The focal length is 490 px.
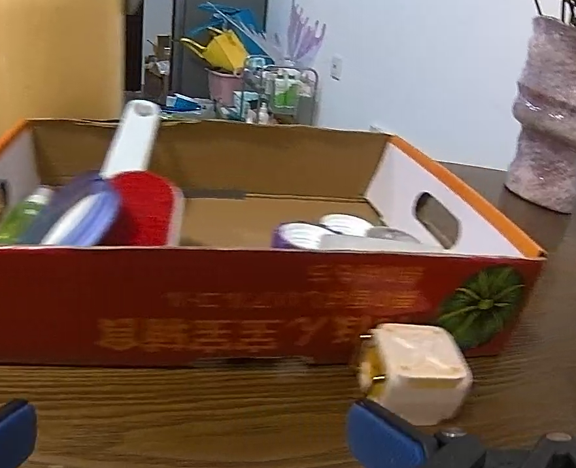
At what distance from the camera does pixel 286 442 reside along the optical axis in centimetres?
20.0

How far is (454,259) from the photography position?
0.23 metres

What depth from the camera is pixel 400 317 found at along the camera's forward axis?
0.24 meters

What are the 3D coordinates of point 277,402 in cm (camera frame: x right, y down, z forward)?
(-0.3, 7.9, 22.1)

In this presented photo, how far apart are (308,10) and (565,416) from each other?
2.19 m

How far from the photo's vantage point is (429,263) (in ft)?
0.75

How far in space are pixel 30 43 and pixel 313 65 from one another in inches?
72.37

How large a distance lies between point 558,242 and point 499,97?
61.3cm

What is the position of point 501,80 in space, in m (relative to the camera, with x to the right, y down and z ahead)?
(0.483, -0.341, 0.975)

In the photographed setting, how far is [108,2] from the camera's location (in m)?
0.40

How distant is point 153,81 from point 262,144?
351.2 cm

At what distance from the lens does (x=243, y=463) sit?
0.19 metres

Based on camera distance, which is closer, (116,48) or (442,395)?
(442,395)

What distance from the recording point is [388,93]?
1469 millimetres

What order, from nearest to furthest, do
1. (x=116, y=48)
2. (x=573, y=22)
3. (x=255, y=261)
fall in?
(x=255, y=261) < (x=116, y=48) < (x=573, y=22)

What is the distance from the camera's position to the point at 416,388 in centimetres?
20.6

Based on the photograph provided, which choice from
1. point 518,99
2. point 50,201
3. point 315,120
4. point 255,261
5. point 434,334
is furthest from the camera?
point 315,120

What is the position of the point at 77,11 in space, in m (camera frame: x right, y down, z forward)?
(-0.175, -0.203, 0.372)

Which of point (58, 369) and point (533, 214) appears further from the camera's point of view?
point (533, 214)

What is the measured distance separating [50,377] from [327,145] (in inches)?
12.11

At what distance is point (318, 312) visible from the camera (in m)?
0.23

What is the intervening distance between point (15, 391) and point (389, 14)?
1523 millimetres

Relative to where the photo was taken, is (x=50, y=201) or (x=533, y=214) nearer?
(x=50, y=201)
